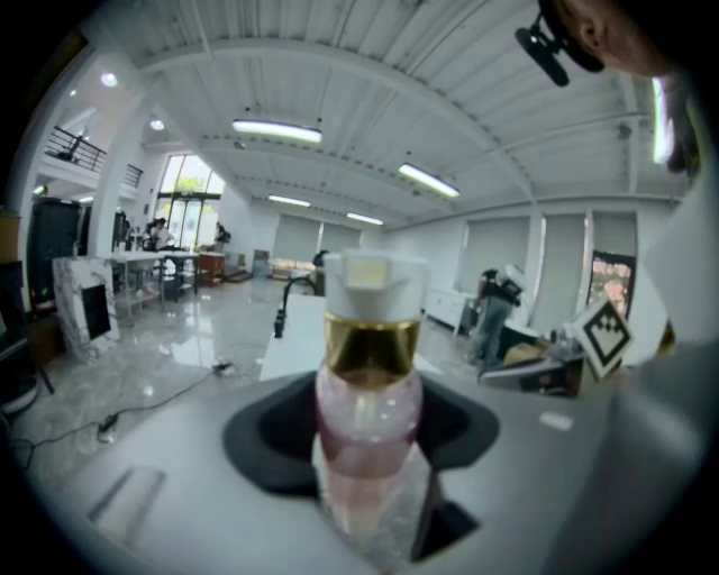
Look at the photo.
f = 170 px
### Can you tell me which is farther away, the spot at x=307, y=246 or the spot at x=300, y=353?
the spot at x=307, y=246

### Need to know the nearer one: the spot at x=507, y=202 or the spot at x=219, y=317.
the spot at x=219, y=317

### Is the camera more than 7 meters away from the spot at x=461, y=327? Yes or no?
no

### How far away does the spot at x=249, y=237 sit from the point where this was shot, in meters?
4.59 meters

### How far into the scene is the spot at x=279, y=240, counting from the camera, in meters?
4.88 meters

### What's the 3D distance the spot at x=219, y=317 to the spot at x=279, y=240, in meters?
3.57 meters

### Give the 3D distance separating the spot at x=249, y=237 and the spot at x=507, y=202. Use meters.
6.59 meters

